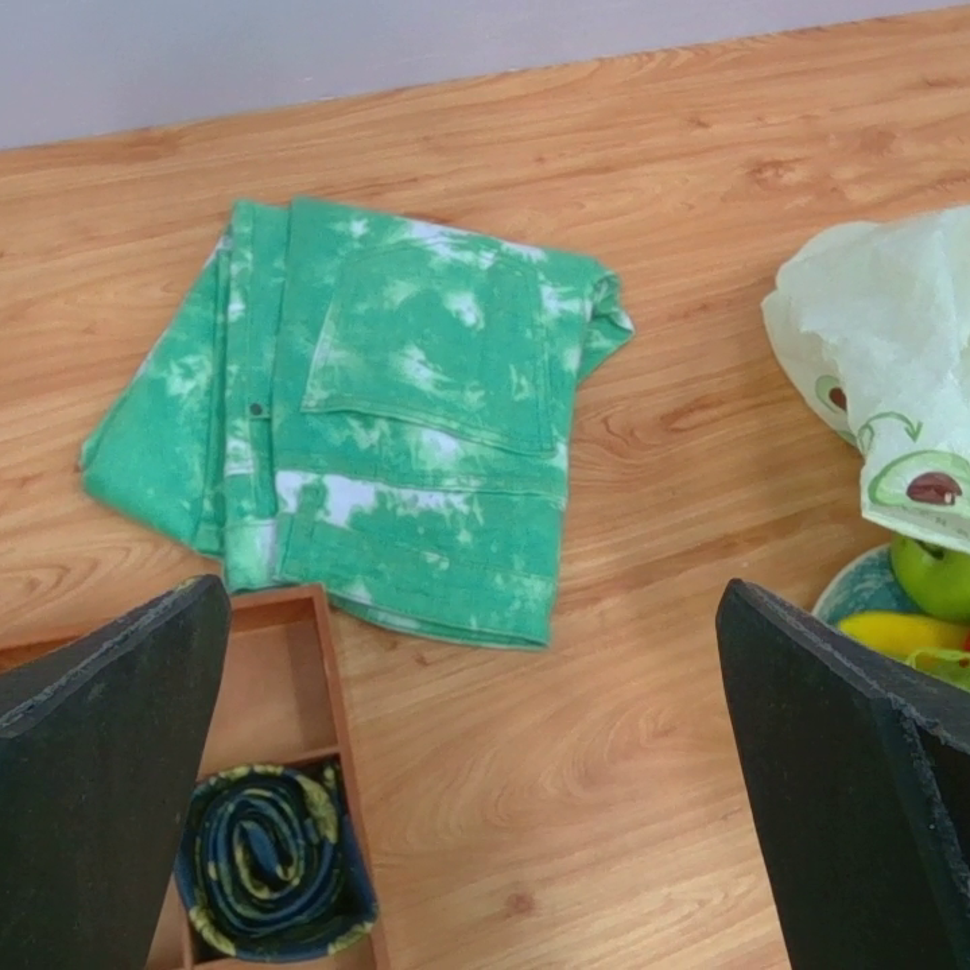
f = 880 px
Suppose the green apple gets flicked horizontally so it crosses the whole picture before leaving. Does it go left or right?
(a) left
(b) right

(a)

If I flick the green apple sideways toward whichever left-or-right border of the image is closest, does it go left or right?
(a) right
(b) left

(a)

